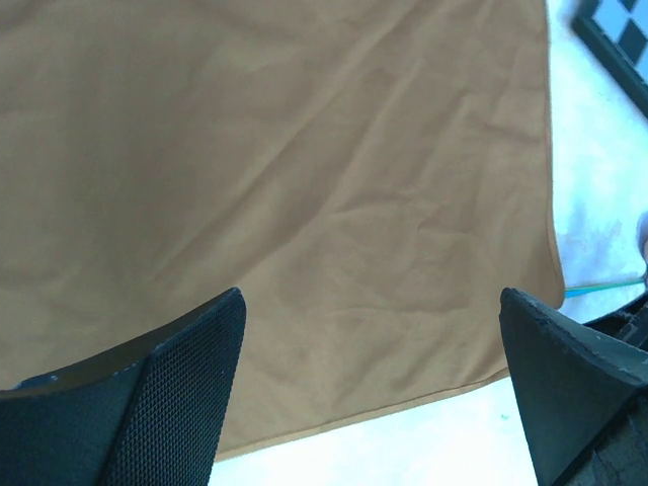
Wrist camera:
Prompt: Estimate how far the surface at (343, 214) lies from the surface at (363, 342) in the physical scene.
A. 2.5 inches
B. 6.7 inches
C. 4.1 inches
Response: C

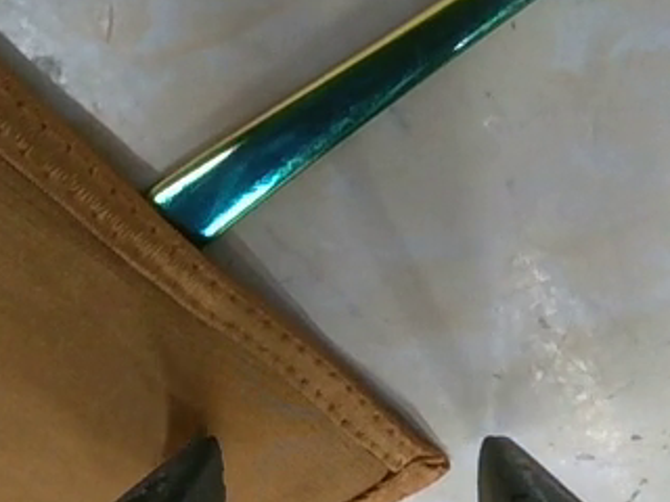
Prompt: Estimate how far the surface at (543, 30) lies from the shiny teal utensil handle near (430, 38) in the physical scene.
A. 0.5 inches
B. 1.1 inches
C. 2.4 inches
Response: A

